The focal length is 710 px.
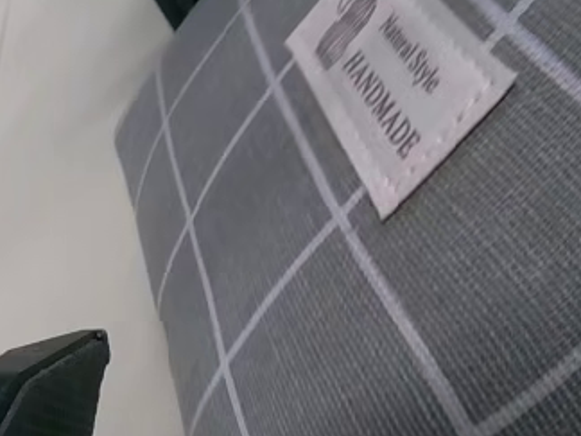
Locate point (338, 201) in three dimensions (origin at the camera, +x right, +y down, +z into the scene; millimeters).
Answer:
(8, -3, 125)

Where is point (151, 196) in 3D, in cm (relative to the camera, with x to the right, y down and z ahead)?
(-3.6, -0.5, 18.8)

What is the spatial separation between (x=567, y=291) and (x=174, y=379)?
3.90 inches

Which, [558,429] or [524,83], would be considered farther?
[524,83]

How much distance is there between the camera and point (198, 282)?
0.153 m

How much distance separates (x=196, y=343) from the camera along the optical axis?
146 mm

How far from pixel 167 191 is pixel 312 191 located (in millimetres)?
59

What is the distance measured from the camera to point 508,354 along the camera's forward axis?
3.52 inches

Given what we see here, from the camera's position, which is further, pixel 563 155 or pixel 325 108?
pixel 325 108

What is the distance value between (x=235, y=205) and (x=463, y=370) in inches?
2.79

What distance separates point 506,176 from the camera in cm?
10.2

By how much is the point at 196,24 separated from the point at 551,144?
4.99 inches

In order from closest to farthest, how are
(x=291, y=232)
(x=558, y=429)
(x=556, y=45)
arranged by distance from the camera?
(x=558, y=429), (x=556, y=45), (x=291, y=232)

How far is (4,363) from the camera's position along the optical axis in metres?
0.080

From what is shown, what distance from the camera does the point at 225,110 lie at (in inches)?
6.73

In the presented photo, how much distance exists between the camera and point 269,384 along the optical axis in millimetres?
120

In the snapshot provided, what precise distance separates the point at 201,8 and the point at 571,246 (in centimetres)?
14.3

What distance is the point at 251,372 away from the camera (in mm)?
125

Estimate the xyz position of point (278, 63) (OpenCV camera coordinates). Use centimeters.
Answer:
(-0.3, -3.3, 16.0)

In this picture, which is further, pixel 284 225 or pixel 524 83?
pixel 284 225

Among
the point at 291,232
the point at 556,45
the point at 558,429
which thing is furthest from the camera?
the point at 291,232

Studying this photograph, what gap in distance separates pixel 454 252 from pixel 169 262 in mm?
84

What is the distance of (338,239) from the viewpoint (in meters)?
0.121
